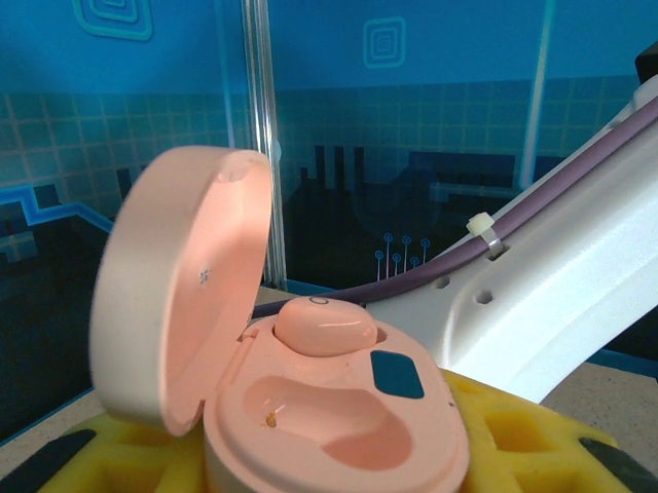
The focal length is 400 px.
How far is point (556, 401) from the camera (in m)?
0.517
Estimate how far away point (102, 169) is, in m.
0.568
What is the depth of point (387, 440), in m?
0.064
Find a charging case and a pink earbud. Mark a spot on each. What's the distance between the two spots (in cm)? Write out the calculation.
Charging case: pixel (339, 420), depth ≈ 6.9 cm
Pink earbud: pixel (321, 324), depth ≈ 8.7 cm
Gap across the image ≈ 1.4 cm
Depth gap = 8.7 - 6.9 = 1.8 cm
Total distance = √(gap across the image² + depth gap²) = √(1.4² + 1.8²) = 2.3 cm
